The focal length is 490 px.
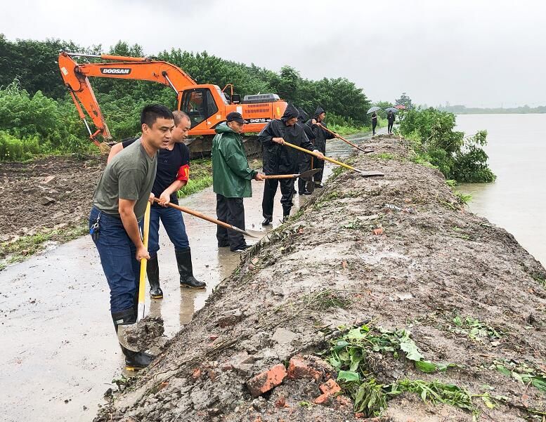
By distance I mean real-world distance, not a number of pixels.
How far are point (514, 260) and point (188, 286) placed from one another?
3.31 m

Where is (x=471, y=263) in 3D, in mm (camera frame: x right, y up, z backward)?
(1690, -448, -4203)

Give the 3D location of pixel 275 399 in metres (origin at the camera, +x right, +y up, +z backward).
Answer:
(0.01, -0.85, -2.22)

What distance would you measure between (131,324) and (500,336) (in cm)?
249

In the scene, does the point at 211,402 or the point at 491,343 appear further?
the point at 491,343

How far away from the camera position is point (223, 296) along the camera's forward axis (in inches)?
173

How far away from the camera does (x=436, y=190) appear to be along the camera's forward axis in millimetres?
7426

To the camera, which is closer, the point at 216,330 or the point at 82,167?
the point at 216,330

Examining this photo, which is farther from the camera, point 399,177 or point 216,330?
point 399,177

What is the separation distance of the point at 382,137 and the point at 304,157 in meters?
9.45

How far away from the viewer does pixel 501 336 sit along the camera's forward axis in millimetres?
2902

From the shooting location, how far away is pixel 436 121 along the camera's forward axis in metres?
15.2

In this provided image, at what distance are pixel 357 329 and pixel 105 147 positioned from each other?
48.2 feet

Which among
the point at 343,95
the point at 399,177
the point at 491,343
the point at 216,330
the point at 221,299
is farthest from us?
the point at 343,95

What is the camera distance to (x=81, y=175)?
13438 millimetres

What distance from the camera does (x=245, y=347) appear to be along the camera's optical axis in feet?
9.02

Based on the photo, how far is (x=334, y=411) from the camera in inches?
83.6

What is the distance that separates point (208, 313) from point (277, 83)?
32.5 m

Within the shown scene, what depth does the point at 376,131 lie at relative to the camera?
39812 millimetres

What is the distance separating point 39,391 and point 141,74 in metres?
13.2

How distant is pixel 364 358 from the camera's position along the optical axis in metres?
2.41

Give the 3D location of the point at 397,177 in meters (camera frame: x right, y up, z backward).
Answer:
(2.09, 0.55, -8.30)

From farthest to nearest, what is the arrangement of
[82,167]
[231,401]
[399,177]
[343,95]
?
[343,95], [82,167], [399,177], [231,401]
